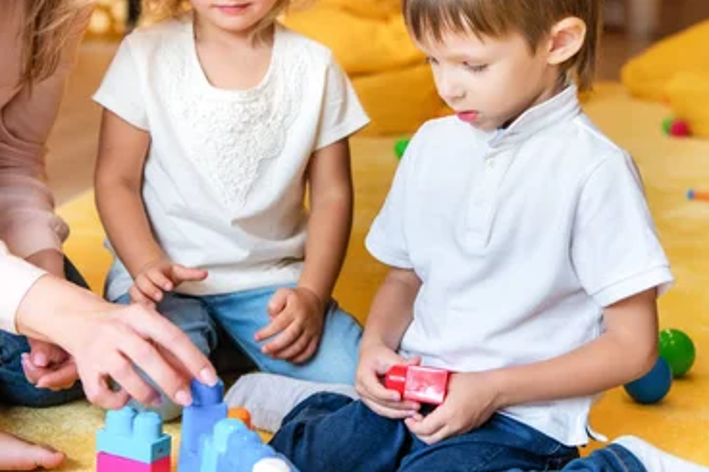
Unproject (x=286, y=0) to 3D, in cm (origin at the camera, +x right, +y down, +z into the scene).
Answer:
(-8, -28, 147)

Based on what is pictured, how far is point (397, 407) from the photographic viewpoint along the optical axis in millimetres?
1100

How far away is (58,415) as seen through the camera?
137cm

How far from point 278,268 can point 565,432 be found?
0.50 metres

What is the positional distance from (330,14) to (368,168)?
101 cm

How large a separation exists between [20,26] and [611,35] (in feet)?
19.1

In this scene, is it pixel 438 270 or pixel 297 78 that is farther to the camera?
pixel 297 78

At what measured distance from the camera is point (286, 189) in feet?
4.87

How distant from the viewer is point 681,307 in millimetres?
1761

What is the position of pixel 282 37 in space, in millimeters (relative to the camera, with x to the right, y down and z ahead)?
(-89, -244, 1511)

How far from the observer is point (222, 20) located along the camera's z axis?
4.70 feet

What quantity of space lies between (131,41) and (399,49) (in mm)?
1872

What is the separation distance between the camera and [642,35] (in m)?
6.94

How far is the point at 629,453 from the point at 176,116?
26.4 inches

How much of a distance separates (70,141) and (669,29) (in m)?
4.15

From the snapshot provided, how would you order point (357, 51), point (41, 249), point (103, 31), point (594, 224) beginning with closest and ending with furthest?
1. point (594, 224)
2. point (41, 249)
3. point (357, 51)
4. point (103, 31)

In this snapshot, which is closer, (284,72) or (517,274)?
(517,274)

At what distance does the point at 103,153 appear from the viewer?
149 cm

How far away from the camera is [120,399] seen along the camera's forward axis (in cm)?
102

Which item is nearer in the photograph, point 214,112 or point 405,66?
point 214,112

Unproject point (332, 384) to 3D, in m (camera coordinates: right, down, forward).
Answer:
(-0.02, 0.17, 1.40)

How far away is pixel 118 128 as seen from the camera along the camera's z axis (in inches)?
58.4

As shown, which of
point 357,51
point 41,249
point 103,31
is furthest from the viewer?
point 103,31
